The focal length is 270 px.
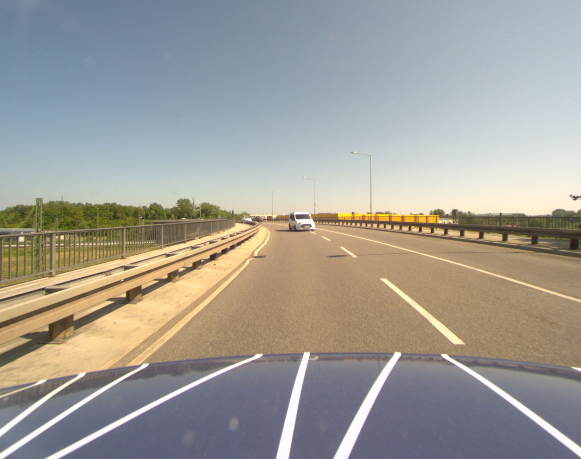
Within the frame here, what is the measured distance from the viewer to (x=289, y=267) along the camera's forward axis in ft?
27.9

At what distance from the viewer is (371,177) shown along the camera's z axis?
3183 cm

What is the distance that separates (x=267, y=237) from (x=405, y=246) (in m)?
10.0

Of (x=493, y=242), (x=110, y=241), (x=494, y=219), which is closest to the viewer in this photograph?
(x=110, y=241)

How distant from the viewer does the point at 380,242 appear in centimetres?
1394

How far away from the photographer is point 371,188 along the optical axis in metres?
31.9

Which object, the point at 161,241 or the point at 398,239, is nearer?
the point at 161,241

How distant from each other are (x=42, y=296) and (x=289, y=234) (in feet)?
56.8

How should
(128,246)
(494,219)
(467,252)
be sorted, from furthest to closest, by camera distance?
(494,219)
(467,252)
(128,246)

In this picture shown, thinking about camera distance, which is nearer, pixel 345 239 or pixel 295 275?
pixel 295 275

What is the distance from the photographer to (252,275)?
762 cm

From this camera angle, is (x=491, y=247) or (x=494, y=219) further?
(x=494, y=219)

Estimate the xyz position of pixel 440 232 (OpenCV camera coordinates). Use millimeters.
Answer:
(9977, 199, 17189)

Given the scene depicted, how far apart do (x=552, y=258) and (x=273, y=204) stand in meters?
70.1

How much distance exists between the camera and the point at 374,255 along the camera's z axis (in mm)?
10103

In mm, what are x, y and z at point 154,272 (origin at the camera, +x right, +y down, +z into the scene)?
(-2677, 844, 5569)

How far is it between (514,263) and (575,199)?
10974 millimetres

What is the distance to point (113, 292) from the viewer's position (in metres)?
3.75

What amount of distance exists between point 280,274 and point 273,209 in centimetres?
6943

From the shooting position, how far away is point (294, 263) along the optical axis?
30.3ft

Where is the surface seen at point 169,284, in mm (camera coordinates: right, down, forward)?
(-2506, 1134, 5897)

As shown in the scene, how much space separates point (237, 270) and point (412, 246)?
308 inches

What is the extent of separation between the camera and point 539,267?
6.94 metres
